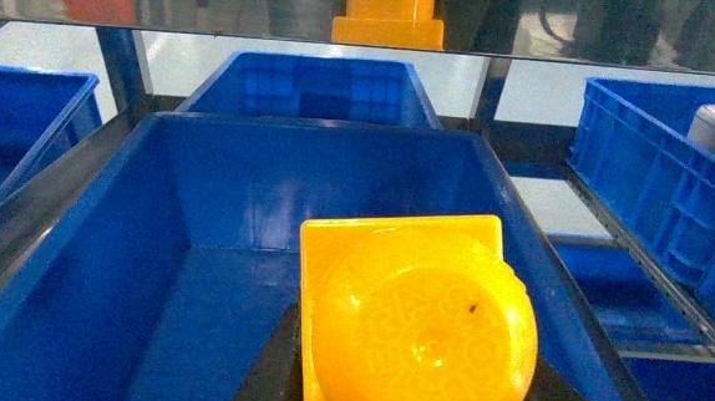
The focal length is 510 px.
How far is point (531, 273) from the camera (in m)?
0.345
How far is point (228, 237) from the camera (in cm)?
61.1
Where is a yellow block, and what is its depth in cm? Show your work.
Position in the image: (430, 313)
Edge pixels: (302, 356), (536, 356)
Size in pixels = 536 − 302 = 234 px
Actual size ≈ 3.2 cm
Depth = focal length × actual size / size in pixels = 510 × 3.2 / 234 = 7.0 cm
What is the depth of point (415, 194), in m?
0.577
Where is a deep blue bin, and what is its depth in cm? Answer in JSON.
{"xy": [182, 275], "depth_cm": 57.7}
